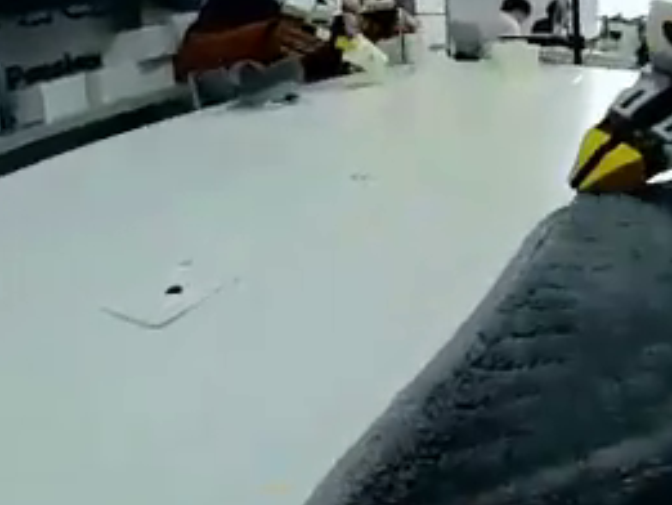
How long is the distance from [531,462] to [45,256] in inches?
15.34

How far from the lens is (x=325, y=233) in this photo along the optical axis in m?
0.373

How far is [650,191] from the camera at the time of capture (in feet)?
1.060

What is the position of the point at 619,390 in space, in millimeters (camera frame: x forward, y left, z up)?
(160, -95, -45)

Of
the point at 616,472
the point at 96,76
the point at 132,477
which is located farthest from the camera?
the point at 96,76

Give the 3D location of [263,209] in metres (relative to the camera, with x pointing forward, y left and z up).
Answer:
(0.432, 0.058, 0.034)

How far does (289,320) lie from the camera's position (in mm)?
268

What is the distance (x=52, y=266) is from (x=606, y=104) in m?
0.929

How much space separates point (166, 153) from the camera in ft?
2.284

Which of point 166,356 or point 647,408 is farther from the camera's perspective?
point 166,356

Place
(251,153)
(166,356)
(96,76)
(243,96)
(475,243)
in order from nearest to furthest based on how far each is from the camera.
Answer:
(166,356)
(475,243)
(251,153)
(243,96)
(96,76)

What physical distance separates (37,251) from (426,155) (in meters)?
0.385

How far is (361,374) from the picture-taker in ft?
0.731

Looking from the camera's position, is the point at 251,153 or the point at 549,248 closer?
the point at 549,248

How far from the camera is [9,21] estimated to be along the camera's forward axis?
221.2 centimetres

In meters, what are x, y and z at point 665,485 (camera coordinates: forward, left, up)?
(0.117, -0.089, -0.061)

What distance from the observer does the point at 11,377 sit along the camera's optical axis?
23.7cm

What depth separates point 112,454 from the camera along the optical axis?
18.6 cm

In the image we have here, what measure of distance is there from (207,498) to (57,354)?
14.0cm

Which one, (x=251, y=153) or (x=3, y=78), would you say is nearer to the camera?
(x=251, y=153)

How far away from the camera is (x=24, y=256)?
15.63 inches

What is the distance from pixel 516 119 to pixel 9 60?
2.582 m

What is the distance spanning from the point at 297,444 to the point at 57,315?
0.192 meters
